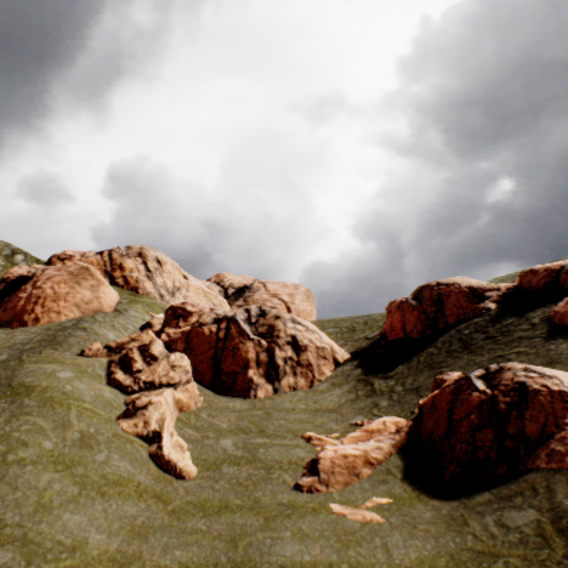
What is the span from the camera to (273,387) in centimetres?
2757

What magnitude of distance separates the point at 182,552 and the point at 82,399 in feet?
29.6

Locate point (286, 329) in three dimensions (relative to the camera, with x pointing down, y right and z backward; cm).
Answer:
(295, -3, -2988)

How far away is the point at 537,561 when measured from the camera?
11.9 m

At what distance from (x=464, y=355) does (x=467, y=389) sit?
6.83 meters

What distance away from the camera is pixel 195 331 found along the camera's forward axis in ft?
98.1

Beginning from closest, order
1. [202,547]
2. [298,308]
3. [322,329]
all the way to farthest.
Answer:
[202,547] → [322,329] → [298,308]

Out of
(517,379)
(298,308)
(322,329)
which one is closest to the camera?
(517,379)

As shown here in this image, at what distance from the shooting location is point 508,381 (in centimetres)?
1696

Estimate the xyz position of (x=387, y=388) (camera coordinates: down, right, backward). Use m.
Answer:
(5.42, 5.13, -25.02)

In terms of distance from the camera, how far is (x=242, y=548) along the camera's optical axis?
513 inches

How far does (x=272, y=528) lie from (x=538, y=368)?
34.2ft

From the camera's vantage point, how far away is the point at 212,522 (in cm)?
1427

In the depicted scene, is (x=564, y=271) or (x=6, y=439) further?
(x=564, y=271)

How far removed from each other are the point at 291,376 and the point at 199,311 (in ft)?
27.1

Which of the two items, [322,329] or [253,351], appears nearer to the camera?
[253,351]

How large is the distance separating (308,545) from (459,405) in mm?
7596

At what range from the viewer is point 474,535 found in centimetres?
1309

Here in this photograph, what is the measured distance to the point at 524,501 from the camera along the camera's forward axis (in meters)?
13.7

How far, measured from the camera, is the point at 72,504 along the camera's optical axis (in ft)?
45.6

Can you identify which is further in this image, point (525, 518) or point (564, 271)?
point (564, 271)

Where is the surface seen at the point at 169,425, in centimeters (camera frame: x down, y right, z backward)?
(628, -518, -2003)

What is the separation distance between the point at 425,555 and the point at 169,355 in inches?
618
